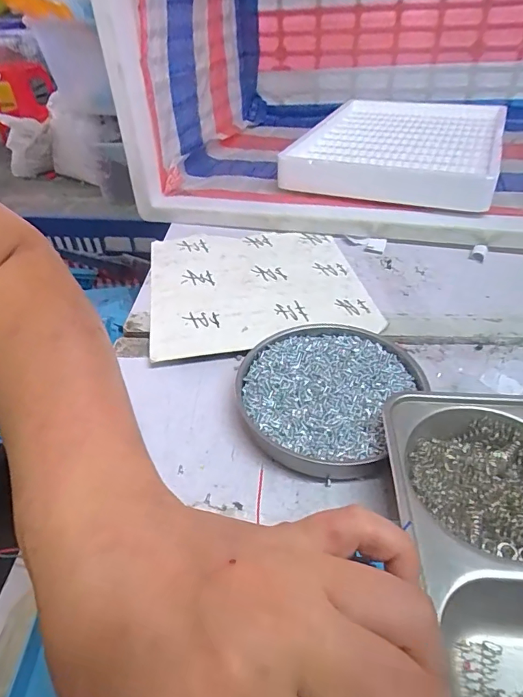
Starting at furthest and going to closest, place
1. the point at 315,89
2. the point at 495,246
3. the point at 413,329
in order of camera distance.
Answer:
the point at 315,89 → the point at 495,246 → the point at 413,329

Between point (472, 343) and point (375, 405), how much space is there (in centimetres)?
12.9

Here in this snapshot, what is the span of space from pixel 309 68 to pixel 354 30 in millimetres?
94

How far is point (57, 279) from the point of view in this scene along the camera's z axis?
11.08 inches

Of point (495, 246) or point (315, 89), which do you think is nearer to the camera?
point (495, 246)

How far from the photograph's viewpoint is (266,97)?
84.0 centimetres

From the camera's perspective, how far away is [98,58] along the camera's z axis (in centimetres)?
186.0

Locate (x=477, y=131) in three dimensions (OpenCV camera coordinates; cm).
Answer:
(30.2, -30.3, 64.2)

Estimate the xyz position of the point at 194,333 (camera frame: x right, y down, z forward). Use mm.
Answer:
(-60, -13, 408)

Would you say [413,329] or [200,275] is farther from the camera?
[200,275]

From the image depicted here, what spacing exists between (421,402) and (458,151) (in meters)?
0.442

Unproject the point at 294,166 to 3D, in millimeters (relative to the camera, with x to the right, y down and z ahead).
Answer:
(40, -218, 552)

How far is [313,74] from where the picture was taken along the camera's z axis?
0.776 meters

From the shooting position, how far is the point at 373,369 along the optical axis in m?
0.353

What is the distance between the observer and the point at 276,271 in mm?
487

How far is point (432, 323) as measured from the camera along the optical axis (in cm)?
41.1

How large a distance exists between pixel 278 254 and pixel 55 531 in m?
0.408

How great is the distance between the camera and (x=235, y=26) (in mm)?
742

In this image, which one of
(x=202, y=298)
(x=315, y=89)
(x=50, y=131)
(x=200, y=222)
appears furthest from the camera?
(x=50, y=131)

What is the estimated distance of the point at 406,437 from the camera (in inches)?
11.18

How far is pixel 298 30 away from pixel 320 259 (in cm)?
49.4

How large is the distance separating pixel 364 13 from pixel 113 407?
0.763 m

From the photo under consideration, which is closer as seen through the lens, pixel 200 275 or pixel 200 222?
pixel 200 275
